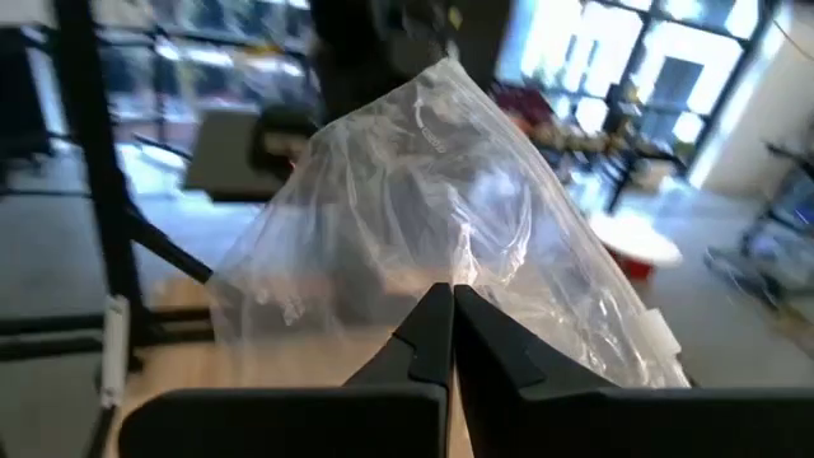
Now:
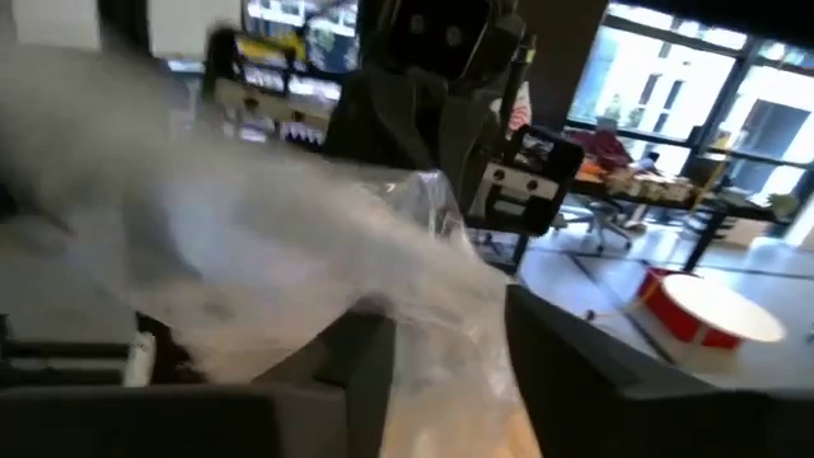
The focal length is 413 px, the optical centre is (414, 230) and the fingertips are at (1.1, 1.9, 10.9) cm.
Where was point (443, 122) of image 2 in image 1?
[393, 60]
